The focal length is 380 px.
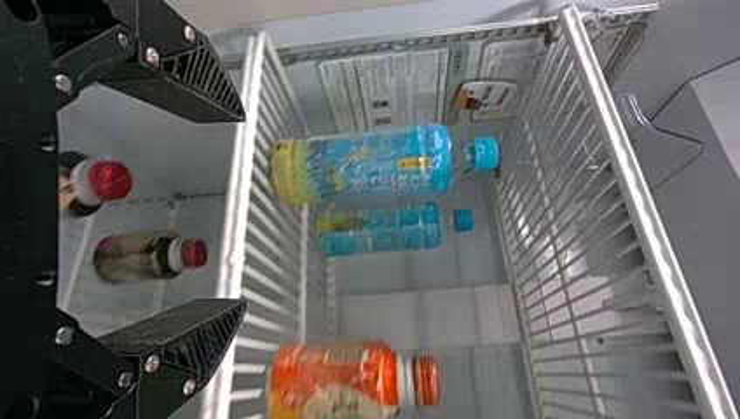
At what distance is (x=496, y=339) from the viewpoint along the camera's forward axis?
54.1 cm

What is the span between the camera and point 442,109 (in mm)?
486

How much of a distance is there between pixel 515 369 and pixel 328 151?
1.384 feet

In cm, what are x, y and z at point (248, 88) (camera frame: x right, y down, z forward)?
(-10.7, -10.1, 31.8)

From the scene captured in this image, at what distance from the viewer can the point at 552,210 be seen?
41.7cm

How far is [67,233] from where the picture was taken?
1.487 feet

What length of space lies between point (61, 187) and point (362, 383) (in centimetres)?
31.5

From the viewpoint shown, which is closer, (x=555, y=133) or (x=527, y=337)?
(x=555, y=133)

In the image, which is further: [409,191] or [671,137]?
[671,137]

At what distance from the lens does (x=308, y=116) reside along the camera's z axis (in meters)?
0.48

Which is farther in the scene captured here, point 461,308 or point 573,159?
point 461,308

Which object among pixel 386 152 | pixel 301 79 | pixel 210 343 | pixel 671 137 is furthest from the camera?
pixel 671 137

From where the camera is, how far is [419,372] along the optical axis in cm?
29.2

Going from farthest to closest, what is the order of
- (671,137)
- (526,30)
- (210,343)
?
(671,137), (526,30), (210,343)

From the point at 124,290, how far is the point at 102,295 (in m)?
0.05

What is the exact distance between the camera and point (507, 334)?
541mm

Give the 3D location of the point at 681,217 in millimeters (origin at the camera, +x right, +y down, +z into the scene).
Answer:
(394, 12, 485)

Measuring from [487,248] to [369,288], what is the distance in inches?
7.96

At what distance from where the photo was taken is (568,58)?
347 mm

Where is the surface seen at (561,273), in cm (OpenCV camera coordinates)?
(19.4, 6.9, 39.6)

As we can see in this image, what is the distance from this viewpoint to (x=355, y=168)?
0.34m

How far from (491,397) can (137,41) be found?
57.2 centimetres

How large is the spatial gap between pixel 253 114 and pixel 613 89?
0.43 meters
